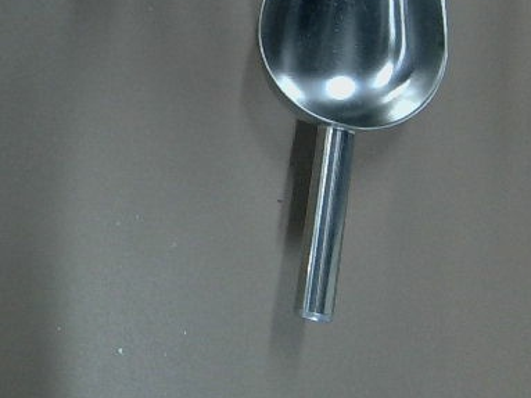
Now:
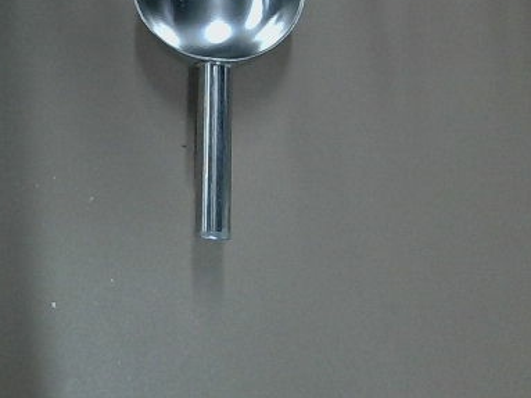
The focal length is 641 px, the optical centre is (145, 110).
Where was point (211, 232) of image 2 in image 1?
[313, 313]
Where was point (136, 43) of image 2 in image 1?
[244, 80]
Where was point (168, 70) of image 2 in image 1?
[274, 114]
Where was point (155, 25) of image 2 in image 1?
[278, 77]
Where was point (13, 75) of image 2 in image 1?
[107, 101]
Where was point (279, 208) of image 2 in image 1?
[372, 282]
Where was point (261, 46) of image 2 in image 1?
[389, 113]
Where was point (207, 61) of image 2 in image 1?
[330, 125]
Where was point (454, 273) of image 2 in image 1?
out of view
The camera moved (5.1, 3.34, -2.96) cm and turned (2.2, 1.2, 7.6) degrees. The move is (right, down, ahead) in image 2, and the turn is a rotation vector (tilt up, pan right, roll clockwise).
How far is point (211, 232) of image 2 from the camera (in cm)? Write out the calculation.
In image 1: (313, 313)
Lens distortion: small
With the camera's turn undone = (313, 313) rotated by (-2.2, -1.2, -7.6) degrees = (328, 316)
Shift in x = 328 − 211 = 117 px
Pixels from centre = 328 − 145 = 183 px
Depth = (focal length × move right − pixels from centre × move ahead) / shift = (641 × 5.1 − 183 × (-2.96)) / 117 = (3269.1 − (-541.68)) / 117 = 3810.78 / 117 = 32.6 cm
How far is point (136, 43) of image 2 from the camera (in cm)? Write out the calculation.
In image 1: (244, 80)
Lens distortion: small
With the camera's turn undone = (244, 80) rotated by (-2.2, -1.2, -7.6) degrees = (227, 93)
Shift in x = 227 − 136 = 91 px
Pixels from centre = 227 − 145 = 82 px
Depth = (focal length × move right − pixels from centre × move ahead) / shift = (641 × 5.1 − 82 × (-2.96)) / 91 = (3269.1 − (-242.72)) / 91 = 3511.82 / 91 = 38.6 cm
